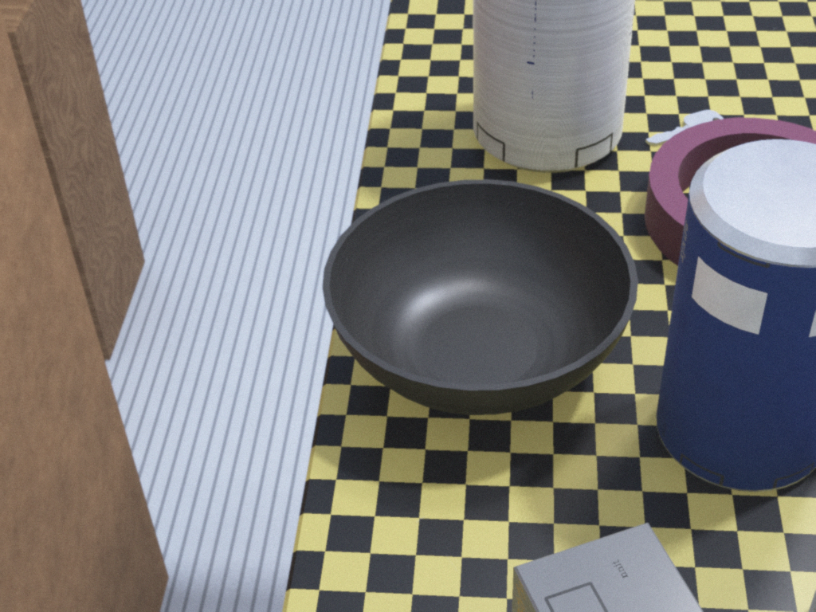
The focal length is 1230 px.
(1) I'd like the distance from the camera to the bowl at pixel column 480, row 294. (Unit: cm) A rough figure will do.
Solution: around 55 centimeters
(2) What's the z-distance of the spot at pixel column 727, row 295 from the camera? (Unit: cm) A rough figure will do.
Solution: around 41 centimeters
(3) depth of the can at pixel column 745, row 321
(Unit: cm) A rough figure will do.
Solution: around 41 centimeters
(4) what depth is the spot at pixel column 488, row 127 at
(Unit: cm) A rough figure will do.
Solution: around 62 centimeters
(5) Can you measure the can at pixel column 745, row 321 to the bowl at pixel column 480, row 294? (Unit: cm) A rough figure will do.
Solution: around 16 centimeters
